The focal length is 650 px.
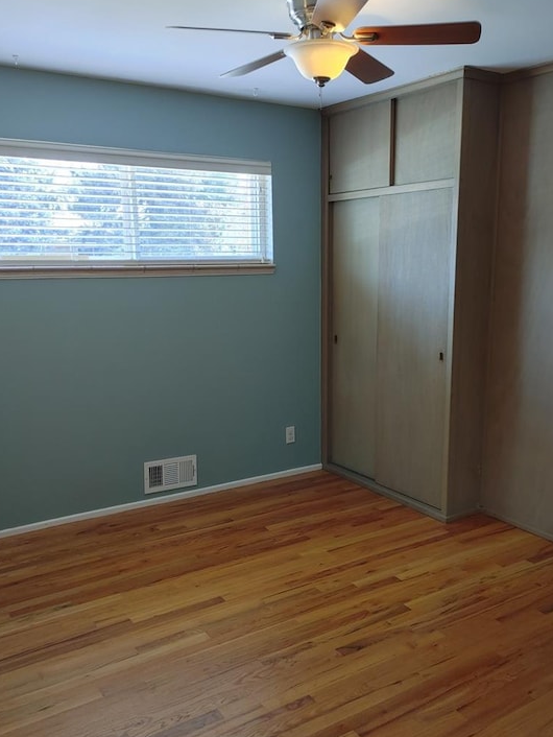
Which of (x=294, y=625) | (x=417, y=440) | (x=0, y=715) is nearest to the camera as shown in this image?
(x=0, y=715)

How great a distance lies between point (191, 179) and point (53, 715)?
295 centimetres

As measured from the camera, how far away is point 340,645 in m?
2.61

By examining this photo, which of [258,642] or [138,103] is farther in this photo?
[138,103]

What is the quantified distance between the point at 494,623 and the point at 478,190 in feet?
7.31

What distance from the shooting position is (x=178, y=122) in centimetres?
392

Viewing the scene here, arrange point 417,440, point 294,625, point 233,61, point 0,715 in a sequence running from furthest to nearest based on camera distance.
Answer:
point 417,440, point 233,61, point 294,625, point 0,715

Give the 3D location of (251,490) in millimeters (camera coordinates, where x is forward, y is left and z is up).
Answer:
(4377, 164, -817)

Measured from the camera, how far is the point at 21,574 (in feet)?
10.6

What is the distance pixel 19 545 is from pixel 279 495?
1.59 m

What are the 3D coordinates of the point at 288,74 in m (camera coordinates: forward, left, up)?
(3.47, -0.06, 1.53)

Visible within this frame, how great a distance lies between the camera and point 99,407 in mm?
3852

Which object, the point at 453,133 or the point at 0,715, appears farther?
the point at 453,133

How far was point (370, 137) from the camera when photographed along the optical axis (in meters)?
4.05

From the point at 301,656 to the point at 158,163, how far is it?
110 inches

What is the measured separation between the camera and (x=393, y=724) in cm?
216

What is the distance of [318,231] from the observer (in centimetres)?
452

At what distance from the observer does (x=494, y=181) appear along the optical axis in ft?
11.9

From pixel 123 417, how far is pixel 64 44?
1.97 metres

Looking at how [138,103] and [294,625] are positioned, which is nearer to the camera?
[294,625]

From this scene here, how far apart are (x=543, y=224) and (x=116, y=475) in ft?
9.17

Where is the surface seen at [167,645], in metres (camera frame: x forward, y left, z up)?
(2.64, 0.44, -1.13)

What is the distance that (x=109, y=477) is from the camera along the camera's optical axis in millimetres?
3939
